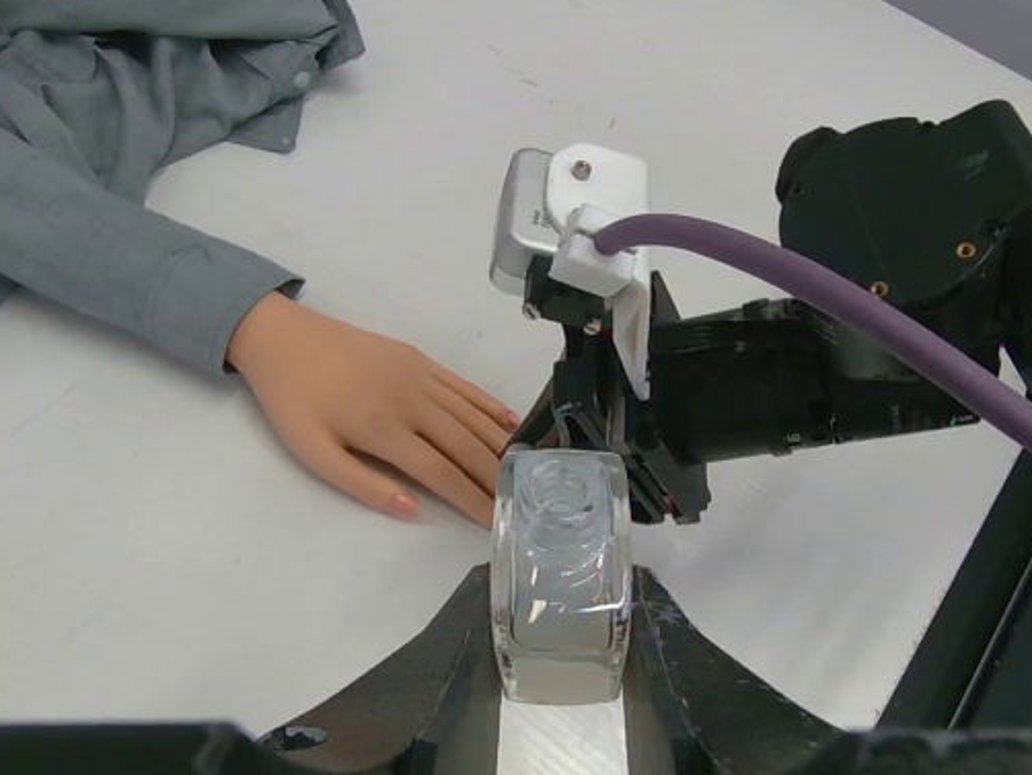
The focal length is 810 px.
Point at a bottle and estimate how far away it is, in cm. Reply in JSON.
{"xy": [562, 570], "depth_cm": 12.2}
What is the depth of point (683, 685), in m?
0.09
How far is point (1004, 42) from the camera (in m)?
0.67
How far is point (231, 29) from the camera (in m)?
0.50
